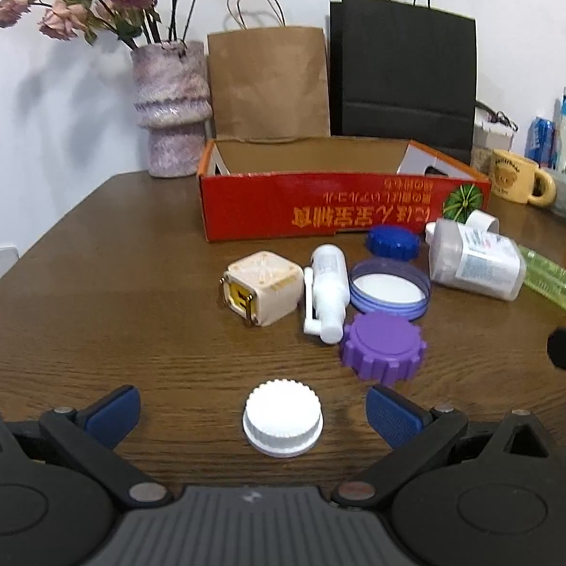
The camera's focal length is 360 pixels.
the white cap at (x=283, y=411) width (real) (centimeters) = 3.9
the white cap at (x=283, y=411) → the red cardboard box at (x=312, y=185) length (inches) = 9.2
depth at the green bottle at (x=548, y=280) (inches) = 9.9
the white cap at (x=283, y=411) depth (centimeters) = 17.1
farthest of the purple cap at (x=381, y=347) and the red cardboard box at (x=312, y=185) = red cardboard box
